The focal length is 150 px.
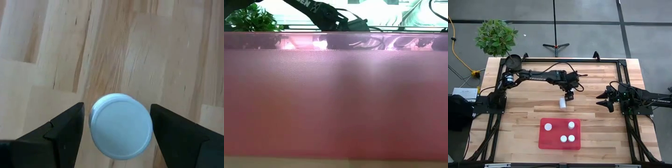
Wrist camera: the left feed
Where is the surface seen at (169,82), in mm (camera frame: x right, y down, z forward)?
(61, -2, 162)

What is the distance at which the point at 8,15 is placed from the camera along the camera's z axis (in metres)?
0.15

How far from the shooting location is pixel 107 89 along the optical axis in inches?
6.15

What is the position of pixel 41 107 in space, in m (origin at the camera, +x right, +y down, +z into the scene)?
(-0.072, 0.024, 0.150)

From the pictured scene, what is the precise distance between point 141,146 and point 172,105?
0.293ft

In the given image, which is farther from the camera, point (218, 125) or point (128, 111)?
point (218, 125)

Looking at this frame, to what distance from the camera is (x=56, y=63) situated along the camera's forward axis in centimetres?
15.4

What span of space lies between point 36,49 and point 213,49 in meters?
0.19

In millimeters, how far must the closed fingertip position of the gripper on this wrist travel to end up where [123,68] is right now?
61

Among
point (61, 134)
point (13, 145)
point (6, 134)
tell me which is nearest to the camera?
point (13, 145)

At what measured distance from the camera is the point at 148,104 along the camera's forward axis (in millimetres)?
158

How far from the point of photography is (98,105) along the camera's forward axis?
0.297 feet

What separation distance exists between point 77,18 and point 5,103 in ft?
0.38

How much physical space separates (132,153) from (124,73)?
0.294ft

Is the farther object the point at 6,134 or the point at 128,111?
the point at 6,134

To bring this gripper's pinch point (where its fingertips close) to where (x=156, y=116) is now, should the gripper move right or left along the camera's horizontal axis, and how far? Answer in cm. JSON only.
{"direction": "right", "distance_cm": 2.2}

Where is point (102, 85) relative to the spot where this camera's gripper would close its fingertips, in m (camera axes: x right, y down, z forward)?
(-0.016, -0.018, 0.046)

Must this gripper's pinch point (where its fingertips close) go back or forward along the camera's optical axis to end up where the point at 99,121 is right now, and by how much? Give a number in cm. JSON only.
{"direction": "back", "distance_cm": 2.5}

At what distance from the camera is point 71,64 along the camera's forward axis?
6.11 inches

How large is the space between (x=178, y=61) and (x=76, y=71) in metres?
0.11

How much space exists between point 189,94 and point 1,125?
0.20 meters

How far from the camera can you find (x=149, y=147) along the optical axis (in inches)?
6.09

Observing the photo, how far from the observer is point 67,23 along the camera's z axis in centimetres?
15.8

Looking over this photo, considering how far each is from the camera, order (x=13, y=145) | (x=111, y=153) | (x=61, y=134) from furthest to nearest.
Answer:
(x=111, y=153), (x=61, y=134), (x=13, y=145)

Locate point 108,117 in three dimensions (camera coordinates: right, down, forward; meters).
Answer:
(-0.002, 0.019, 0.085)

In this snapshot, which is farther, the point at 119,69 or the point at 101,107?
the point at 119,69

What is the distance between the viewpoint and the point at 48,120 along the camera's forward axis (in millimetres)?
149
